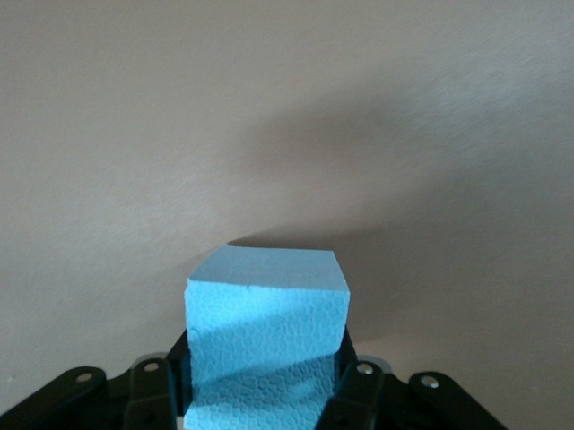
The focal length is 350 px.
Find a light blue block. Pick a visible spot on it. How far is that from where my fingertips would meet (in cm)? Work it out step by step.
Where the fingertips would meet: at (267, 350), depth: about 16.4 cm
Light blue block: at (265, 309), depth: about 12.0 cm
Ahead = object depth - fingertip depth = 12.0 - 16.4 = -4.4 cm
Right of the fingertips: about 0.2 cm
Down from the fingertips: about -3.1 cm
Straight-line distance = sqrt(ahead^2 + right^2 + down^2) = sqrt((-4.4)^2 + 0.2^2 + (-3.1)^2) = 5.4 cm
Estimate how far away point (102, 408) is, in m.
0.103
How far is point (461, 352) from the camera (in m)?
0.190
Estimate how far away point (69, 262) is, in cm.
18.6
